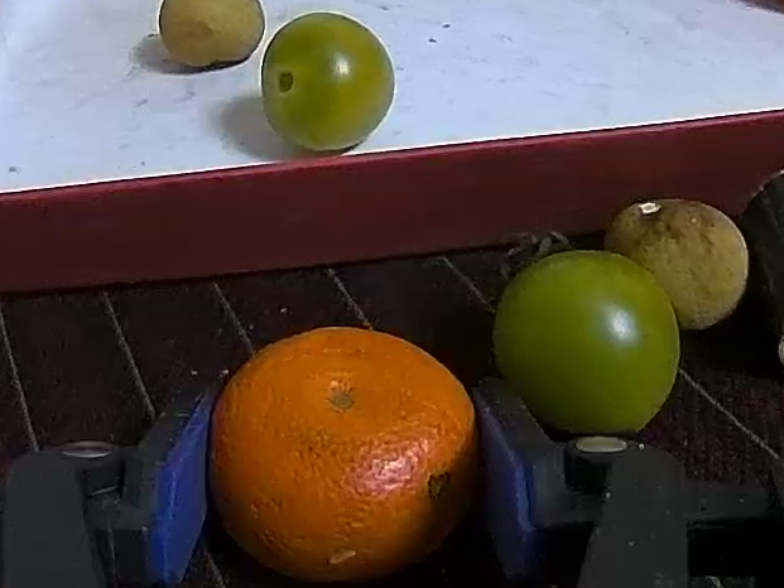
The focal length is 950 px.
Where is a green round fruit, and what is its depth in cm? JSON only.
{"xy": [585, 342], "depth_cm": 15.1}
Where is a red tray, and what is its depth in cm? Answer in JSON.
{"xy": [480, 186], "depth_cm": 19.3}
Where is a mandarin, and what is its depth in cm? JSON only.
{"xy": [344, 449], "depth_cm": 12.5}
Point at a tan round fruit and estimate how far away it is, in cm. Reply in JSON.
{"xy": [678, 260], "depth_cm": 17.0}
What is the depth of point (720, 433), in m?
0.160
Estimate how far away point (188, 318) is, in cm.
19.9
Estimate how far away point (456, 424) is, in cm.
13.1
